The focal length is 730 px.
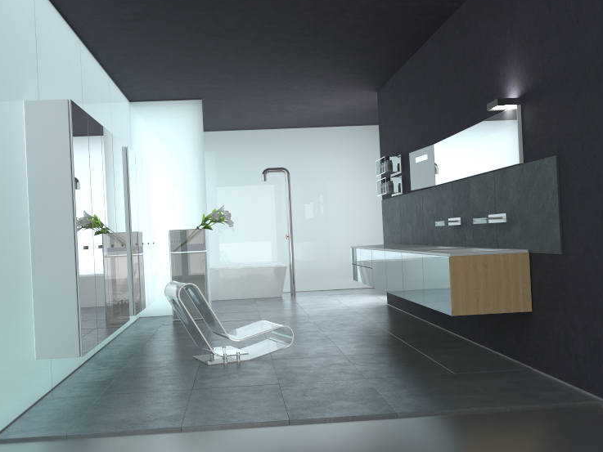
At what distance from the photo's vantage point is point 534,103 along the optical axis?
633 centimetres

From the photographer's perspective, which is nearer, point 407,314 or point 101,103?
point 101,103

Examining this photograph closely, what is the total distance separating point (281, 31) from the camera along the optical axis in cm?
880

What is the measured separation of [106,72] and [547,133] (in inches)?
262

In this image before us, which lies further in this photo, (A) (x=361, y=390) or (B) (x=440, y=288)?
(B) (x=440, y=288)

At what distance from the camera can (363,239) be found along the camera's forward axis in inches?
662

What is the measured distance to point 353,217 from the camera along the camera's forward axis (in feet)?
55.2

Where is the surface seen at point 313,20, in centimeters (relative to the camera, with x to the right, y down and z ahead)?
(14, -238, 840)

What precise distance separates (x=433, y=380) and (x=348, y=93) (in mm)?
7639

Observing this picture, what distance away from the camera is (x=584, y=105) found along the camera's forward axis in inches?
214

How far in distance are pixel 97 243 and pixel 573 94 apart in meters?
4.49

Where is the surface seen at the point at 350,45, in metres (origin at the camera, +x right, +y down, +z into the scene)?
(0.65, -2.39, 9.63)

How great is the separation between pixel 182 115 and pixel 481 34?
6.47 metres

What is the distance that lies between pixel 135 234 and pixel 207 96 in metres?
3.74

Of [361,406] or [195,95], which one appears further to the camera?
[195,95]

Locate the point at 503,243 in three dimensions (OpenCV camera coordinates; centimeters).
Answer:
(198, 18, 715)

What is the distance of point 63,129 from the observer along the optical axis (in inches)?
243

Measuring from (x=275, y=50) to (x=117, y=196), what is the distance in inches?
117

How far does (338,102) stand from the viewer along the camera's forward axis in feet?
45.3

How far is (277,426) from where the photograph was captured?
5.07 m

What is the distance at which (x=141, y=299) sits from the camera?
1000 cm

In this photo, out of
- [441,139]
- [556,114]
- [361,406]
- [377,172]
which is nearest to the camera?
[361,406]

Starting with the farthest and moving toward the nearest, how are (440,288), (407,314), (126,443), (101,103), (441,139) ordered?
1. (407,314)
2. (101,103)
3. (441,139)
4. (440,288)
5. (126,443)
